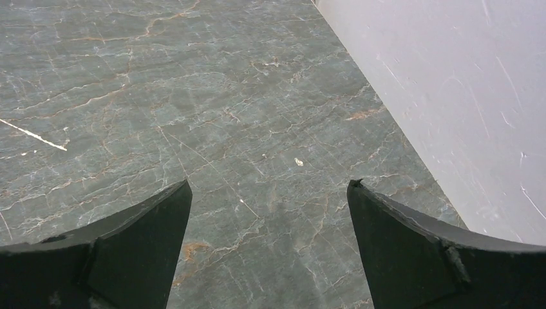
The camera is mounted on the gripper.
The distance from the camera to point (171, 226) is 12.1 cm.
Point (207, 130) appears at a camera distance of 26.9 cm.
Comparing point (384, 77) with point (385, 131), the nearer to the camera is point (385, 131).
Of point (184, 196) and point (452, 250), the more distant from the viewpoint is point (184, 196).
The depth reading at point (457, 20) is 29.9 cm.
